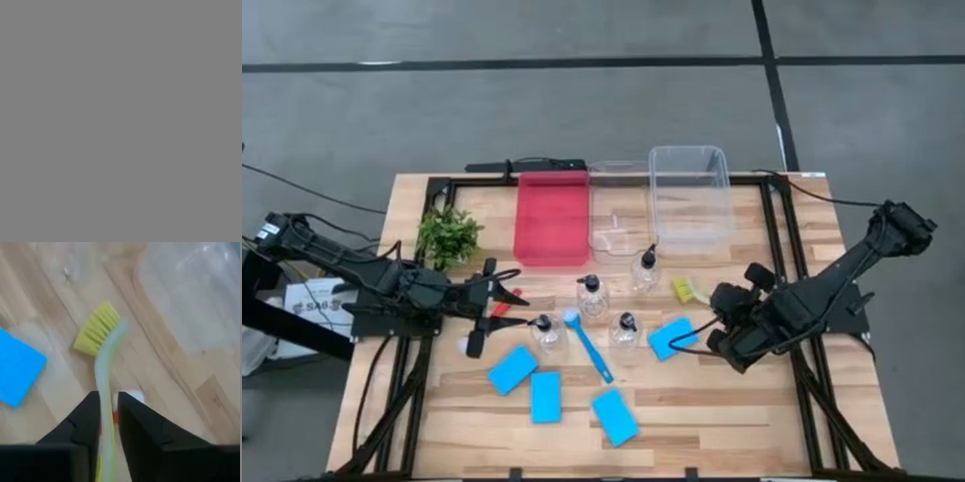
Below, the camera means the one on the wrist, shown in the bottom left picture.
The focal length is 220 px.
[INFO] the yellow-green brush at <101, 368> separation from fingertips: 166 mm
